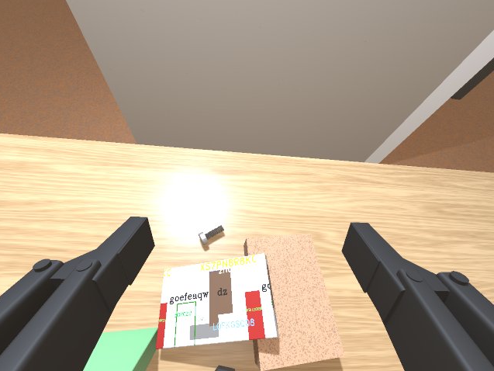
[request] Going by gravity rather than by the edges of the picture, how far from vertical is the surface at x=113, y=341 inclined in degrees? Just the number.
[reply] 20
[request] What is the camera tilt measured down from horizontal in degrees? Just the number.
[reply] 57
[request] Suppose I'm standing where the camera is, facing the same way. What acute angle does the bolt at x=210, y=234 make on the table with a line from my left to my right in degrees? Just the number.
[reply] 33
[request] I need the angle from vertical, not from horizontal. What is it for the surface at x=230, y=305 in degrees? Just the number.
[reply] 70
